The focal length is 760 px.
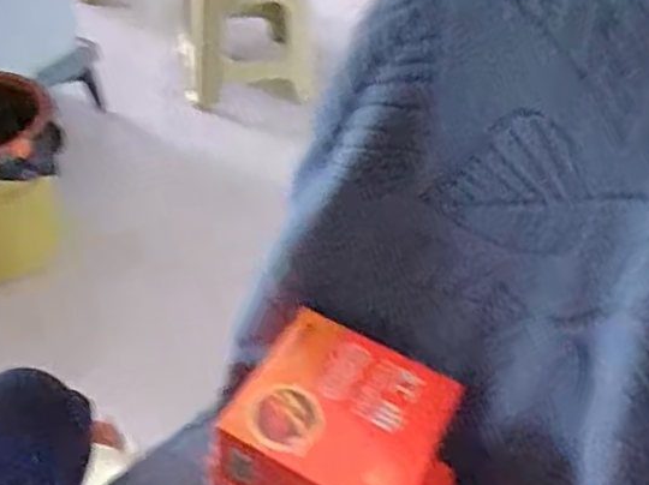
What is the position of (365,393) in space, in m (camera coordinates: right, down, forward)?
(0.029, 0.106, 0.534)

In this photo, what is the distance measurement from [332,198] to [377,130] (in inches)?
2.76

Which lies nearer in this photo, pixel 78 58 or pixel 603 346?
pixel 603 346

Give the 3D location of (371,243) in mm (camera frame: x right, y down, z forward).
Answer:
(35, 0, 561)

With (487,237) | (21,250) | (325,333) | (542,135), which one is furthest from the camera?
(21,250)

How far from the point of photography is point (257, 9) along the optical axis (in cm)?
177.5

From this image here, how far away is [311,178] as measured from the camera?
1.878 feet

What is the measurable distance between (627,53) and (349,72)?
17.6cm

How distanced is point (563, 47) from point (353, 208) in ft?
0.62

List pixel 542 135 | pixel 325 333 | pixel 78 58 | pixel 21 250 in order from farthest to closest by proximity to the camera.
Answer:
pixel 78 58 > pixel 21 250 > pixel 325 333 > pixel 542 135

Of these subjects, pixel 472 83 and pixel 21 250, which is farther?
pixel 21 250

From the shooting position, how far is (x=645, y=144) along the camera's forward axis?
1.377 feet

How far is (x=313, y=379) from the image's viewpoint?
53.6cm

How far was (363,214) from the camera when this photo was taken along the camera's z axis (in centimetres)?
55.1

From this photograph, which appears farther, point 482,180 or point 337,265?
point 337,265

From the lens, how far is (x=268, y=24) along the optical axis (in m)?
1.84

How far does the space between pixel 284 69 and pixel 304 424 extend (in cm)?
134.7

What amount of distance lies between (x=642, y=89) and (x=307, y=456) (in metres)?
0.30

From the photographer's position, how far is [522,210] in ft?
1.57

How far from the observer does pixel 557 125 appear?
1.463 ft

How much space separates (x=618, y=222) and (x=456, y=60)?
0.14 m

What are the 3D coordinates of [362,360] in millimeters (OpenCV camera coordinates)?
(28, 86, 551)

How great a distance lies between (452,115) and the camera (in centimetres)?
48.0
